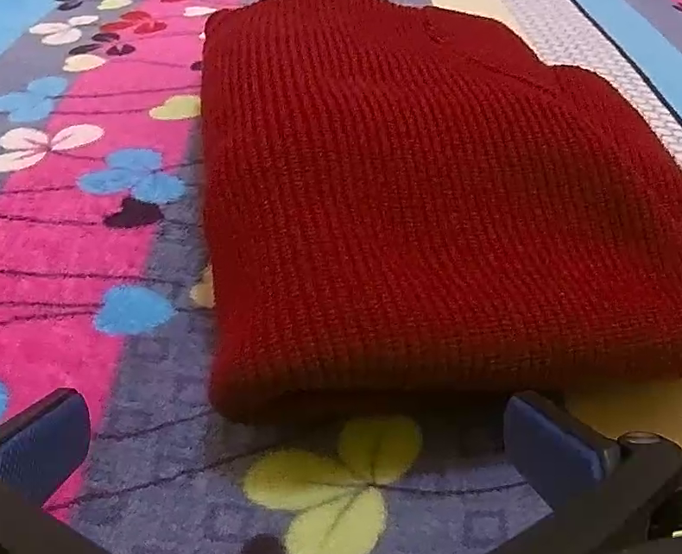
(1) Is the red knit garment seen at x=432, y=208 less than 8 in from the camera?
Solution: No
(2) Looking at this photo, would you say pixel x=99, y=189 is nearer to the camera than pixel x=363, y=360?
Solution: No
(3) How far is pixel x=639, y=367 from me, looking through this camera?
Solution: 10 in
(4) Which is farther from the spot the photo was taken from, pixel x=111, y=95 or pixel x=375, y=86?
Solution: Pixel x=111, y=95
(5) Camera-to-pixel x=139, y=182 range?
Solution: 15 in
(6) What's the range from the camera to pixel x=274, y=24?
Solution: 15 in
